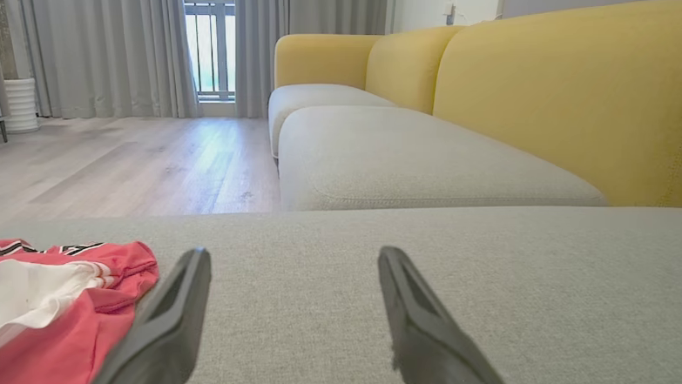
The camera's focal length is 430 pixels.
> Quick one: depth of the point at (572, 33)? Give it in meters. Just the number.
1.04
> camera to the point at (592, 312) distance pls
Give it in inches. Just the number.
13
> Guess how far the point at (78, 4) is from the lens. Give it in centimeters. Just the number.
334
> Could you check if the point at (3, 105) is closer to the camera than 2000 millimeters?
No
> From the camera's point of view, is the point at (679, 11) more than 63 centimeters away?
Yes
